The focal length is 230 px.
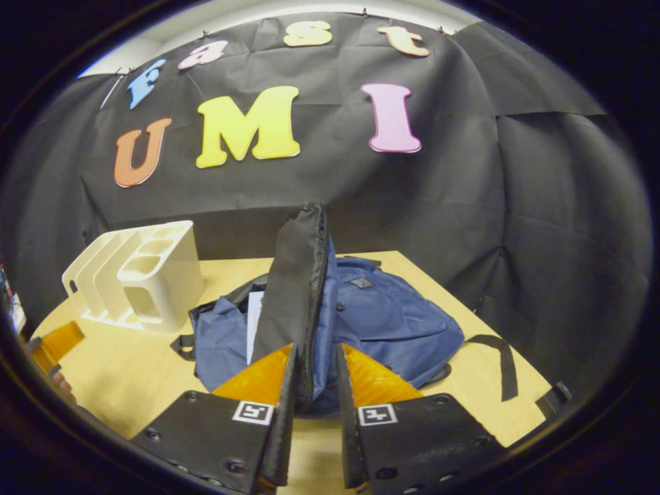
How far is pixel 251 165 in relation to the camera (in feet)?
2.095

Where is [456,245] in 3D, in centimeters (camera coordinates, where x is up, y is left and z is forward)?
(1.9, -47.0, 74.6)

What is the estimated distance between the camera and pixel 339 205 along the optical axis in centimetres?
69.7

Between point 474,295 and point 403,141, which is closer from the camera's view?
point 403,141

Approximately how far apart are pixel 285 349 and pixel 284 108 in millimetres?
750

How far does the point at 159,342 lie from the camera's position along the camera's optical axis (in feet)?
1.003

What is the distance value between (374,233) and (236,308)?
1.716ft

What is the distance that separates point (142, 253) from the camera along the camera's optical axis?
1.195ft

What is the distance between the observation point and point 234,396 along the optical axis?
0.228ft

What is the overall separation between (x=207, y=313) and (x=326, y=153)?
0.581 m

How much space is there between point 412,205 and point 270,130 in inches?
20.73

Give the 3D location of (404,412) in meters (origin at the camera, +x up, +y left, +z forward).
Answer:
(-0.065, -0.028, 0.056)

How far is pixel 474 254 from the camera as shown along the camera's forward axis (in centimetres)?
74.9

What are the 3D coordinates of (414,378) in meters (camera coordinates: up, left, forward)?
(-0.186, -0.114, 0.229)

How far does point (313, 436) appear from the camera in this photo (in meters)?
0.174

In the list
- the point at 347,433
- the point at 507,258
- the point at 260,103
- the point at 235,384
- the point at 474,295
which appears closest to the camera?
the point at 347,433

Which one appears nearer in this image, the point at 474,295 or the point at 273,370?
the point at 273,370

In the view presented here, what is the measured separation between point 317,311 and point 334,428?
0.676 ft

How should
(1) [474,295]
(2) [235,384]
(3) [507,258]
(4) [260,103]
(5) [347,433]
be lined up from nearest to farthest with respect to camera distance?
1. (5) [347,433]
2. (2) [235,384]
3. (4) [260,103]
4. (3) [507,258]
5. (1) [474,295]

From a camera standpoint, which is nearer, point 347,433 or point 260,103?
point 347,433

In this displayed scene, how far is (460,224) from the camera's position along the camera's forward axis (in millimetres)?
715

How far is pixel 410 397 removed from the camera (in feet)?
0.234

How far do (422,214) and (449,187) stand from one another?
15.1 centimetres
